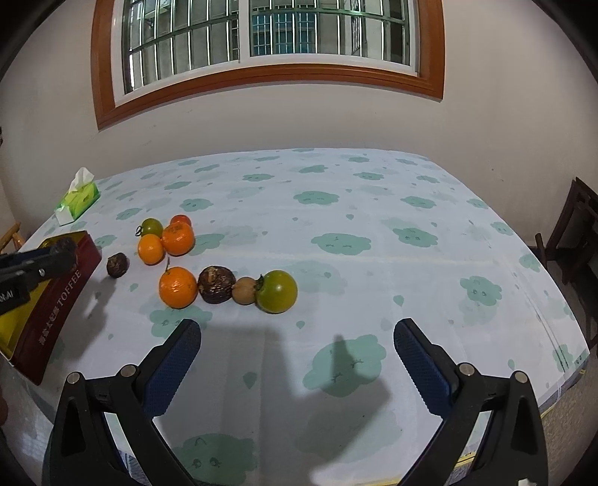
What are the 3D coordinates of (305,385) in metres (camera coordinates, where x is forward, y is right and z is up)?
(0.148, 0.005, -0.095)

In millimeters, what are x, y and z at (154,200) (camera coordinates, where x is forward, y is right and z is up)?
(399, -296, 110)

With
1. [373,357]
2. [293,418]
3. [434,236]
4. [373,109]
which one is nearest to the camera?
[293,418]

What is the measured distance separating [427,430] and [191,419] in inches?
6.70

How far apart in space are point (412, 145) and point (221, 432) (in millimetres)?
975

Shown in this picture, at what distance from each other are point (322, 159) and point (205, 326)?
48.2cm

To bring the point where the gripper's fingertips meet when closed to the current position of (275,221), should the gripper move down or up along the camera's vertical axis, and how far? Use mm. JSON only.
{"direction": "up", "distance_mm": 81}

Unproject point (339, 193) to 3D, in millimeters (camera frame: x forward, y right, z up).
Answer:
(381, 72, 104)

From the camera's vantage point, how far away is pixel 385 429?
0.380ft

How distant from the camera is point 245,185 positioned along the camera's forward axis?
1.370ft

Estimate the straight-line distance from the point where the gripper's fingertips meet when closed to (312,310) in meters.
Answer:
0.07

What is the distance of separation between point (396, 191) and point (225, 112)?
690mm

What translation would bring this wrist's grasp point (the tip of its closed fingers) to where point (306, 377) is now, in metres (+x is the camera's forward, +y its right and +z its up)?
(0.024, 0.005, -0.054)

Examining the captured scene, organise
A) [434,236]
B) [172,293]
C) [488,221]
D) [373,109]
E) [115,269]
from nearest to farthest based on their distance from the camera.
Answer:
[172,293], [115,269], [434,236], [488,221], [373,109]

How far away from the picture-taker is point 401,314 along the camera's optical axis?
191mm

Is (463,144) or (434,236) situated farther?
(463,144)

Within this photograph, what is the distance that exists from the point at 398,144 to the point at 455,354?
0.83 metres

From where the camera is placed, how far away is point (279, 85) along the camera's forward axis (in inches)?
25.60

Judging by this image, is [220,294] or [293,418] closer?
[293,418]

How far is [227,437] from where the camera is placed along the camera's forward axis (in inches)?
4.50

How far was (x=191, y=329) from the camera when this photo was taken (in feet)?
0.31

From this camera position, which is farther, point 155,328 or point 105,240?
point 105,240

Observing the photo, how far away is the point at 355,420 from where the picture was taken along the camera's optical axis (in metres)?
0.12

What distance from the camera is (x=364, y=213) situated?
0.33 m

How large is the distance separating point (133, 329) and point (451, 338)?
0.30m

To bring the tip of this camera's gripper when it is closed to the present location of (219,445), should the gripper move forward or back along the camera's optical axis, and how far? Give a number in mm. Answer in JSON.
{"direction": "back", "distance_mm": 20}

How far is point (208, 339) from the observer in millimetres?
177
